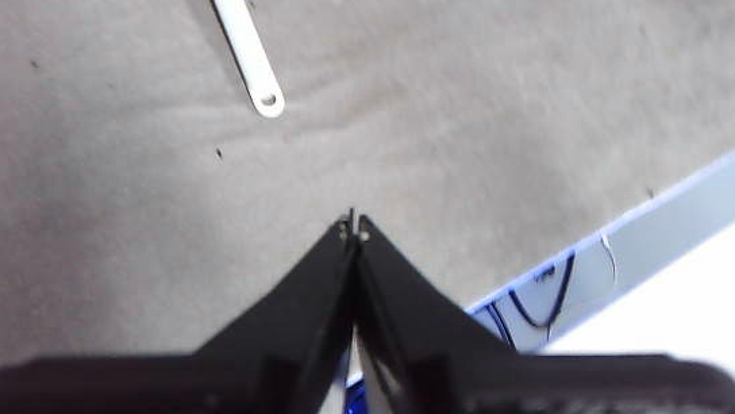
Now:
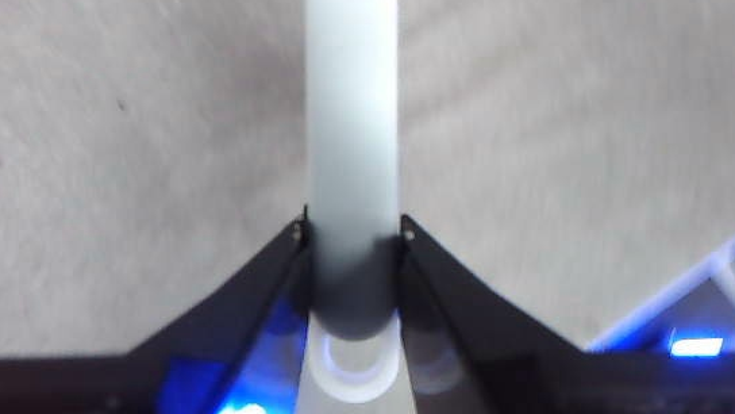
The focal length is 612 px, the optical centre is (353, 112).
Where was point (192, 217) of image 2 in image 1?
[81, 172]
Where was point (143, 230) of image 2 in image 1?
[28, 175]
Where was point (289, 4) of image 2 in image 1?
[210, 15]
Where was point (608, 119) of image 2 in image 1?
[450, 162]
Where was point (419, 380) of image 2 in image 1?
on the gripper
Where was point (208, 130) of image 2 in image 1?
[113, 100]
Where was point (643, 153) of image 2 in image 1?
[472, 192]
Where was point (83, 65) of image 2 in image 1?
out of view
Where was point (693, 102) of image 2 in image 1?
[511, 162]
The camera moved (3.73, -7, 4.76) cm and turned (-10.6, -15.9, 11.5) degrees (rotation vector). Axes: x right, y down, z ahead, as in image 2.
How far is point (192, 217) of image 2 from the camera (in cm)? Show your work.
In image 1: (81, 172)
Lens distortion: small
Corrected for the turn = (81, 172) rotated by (10.6, 15.9, -11.5) degrees = (272, 91)
Parallax in y = 91 - 217 = -126 px
Pixels from centre = 91 - 112 = -21 px
Depth = (focal length * move down - pixels from centre * move ahead) / parallax = (612 * (-7) - (-21) * 4.76) / (-126) = (-4284 - (-99.96)) / (-126) = -4184.04 / (-126) = 33.2 cm
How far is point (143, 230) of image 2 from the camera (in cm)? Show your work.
In image 1: (28, 175)
Lens distortion: small
Corrected for the turn = (28, 175) rotated by (10.6, 15.9, -11.5) degrees = (229, 102)
Parallax in y = 102 - 230 = -128 px
Pixels from centre = 102 - 112 = -10 px
Depth = (focal length * move down - pixels from centre * move ahead) / parallax = (612 * (-7) - (-10) * 4.76) / (-128) = (-4284 - (-47.6)) / (-128) = -4236.4 / (-128) = 33.1 cm
